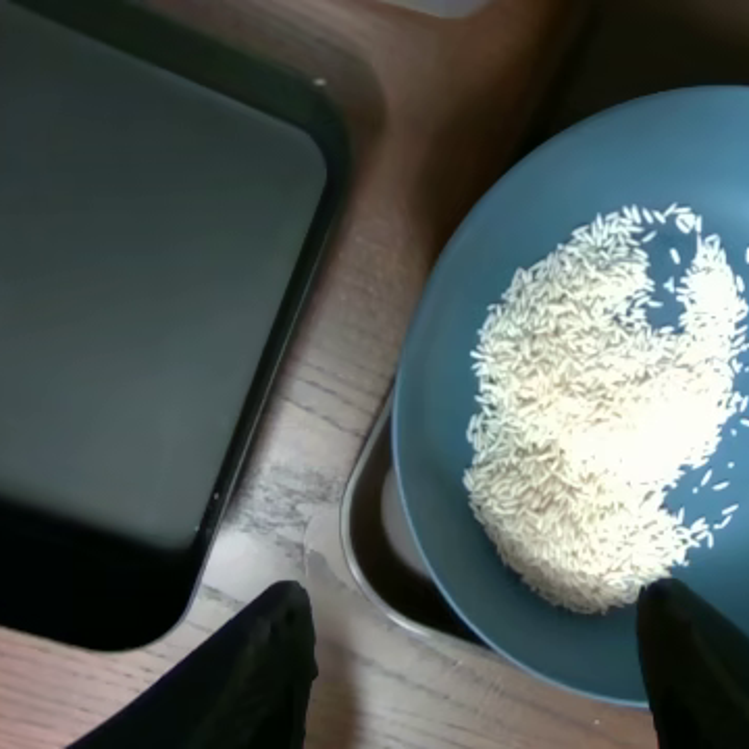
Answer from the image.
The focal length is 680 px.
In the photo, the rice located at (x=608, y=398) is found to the right of the gripper.
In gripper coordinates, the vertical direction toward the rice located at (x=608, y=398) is down.
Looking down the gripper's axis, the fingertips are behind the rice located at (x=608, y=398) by 15.0 cm.
